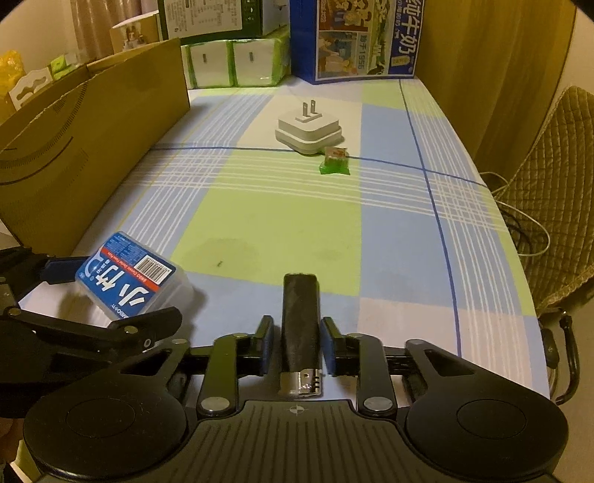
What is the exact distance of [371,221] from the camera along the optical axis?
0.235 metres

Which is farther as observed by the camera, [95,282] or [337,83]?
[337,83]

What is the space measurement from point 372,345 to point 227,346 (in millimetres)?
49

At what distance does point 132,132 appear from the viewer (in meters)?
0.266

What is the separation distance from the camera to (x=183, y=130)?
0.342 meters

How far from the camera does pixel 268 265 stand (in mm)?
206

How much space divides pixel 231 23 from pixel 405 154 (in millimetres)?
370

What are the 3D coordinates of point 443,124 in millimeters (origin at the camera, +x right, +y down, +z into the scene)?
(238, -216, 370)

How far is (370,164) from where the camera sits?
0.944 ft

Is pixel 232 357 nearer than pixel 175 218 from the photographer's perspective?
Yes

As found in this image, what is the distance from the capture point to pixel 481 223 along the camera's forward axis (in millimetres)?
238

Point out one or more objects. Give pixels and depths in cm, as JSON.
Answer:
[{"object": "black lighter", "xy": [300, 323], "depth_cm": 14.6}]

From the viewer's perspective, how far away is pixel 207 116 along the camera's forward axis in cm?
36.7

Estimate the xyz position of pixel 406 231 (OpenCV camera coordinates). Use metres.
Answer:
(0.096, -0.022, 0.228)

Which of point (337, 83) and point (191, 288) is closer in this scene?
point (191, 288)

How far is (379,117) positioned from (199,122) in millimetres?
265

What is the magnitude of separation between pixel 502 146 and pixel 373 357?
3.008ft

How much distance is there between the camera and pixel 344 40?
38.8 cm
